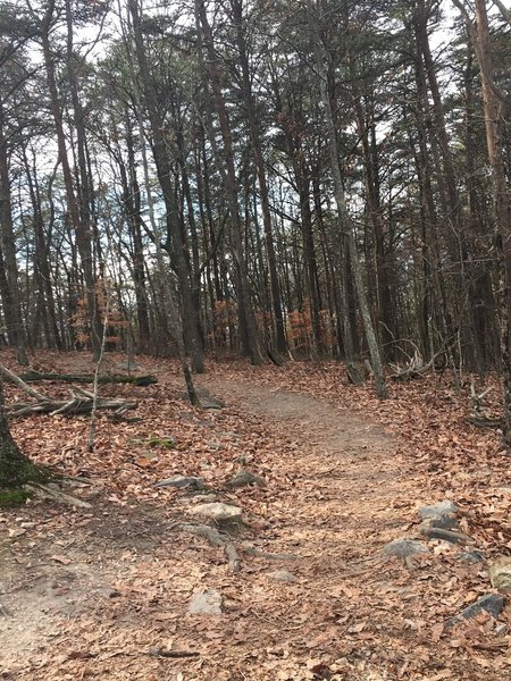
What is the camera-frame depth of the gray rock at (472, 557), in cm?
472.5
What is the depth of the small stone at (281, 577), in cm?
469.1
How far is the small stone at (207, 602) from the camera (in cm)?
412.5
